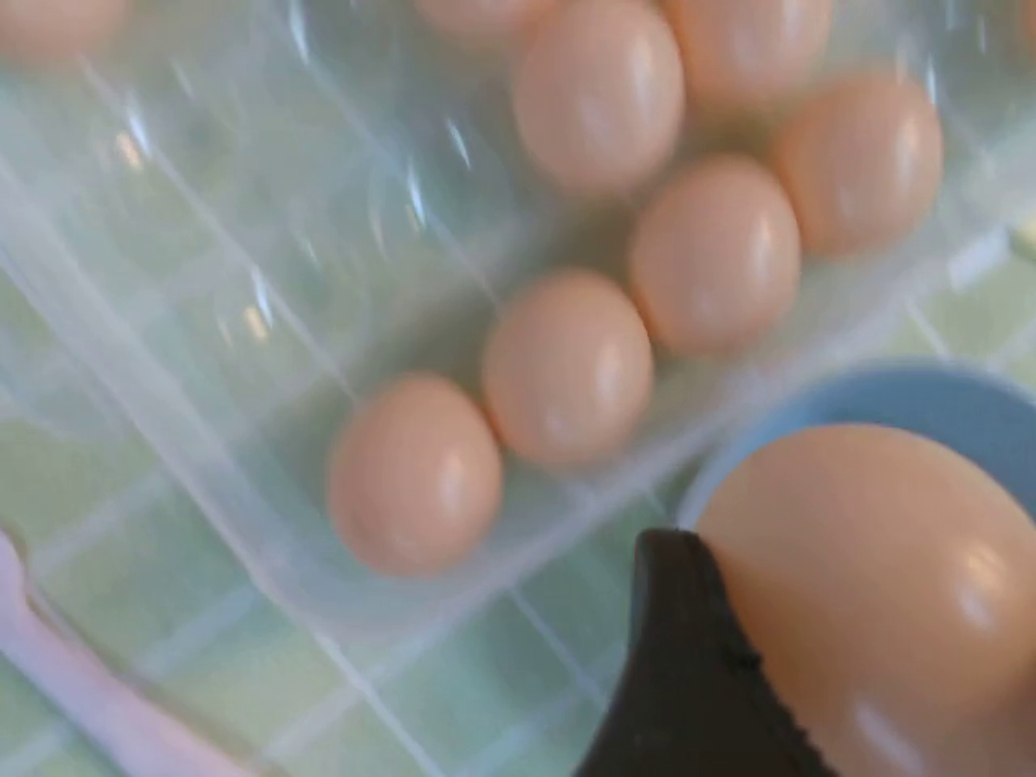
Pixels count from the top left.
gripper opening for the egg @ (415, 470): 4.4cm
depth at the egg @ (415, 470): 22.4cm
